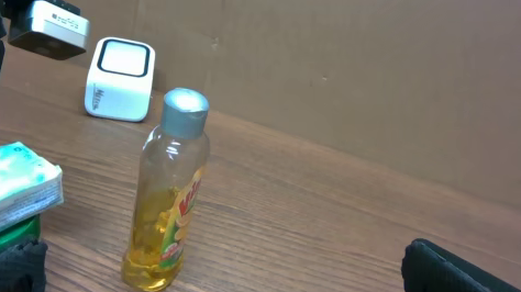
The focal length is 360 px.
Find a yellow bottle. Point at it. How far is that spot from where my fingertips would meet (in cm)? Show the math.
Where the fingertips would meet: at (232, 255), depth: about 9.5 cm
Yellow bottle: at (176, 147), depth: about 24.0 cm
Ahead = object depth - fingertip depth = 24.0 - 9.5 = 14.5 cm
Right of the fingertips: about -3.8 cm
Down from the fingertips: about -1.9 cm
Straight-line distance = sqrt(ahead^2 + right^2 + down^2) = sqrt(14.5^2 + (-3.8)^2 + (-1.9)^2) = 15.1 cm
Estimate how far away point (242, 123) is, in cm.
62.8
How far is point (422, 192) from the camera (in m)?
0.568
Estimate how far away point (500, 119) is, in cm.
55.5
